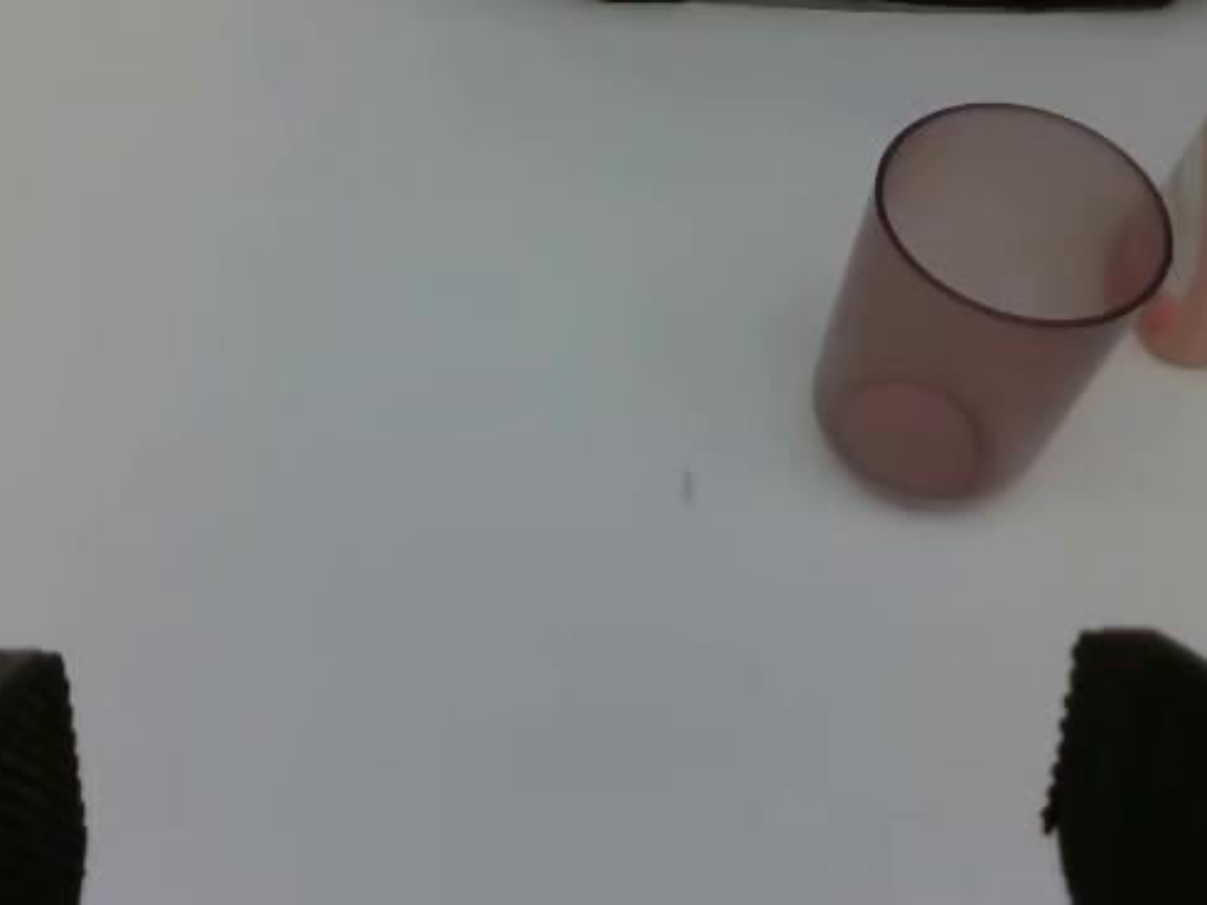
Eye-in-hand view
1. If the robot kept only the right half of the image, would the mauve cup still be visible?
Yes
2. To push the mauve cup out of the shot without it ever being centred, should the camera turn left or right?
Left
